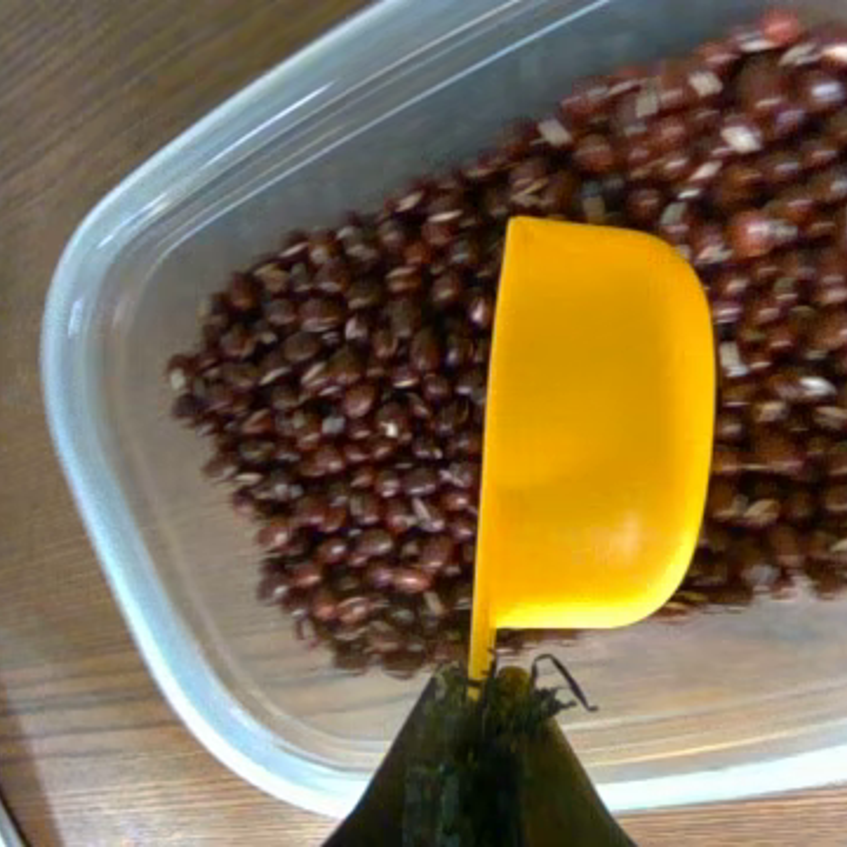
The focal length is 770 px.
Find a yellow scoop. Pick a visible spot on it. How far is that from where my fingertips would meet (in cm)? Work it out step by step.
Where the fingertips would meet: at (488, 703), depth ~ 9.5 cm
Yellow scoop: at (603, 354), depth ~ 9.5 cm
Ahead = object depth - fingertip depth = 9.5 - 9.5 = 0.0 cm
Right of the fingertips ~ 1.4 cm
Down from the fingertips ~ -4.3 cm
Distance = sqrt(ahead**2 + right**2 + down**2) = sqrt(0.0**2 + 1.4**2 + (-4.3)**2) = 4.5 cm
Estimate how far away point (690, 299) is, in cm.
10.2
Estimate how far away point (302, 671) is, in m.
0.153
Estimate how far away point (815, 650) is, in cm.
17.2
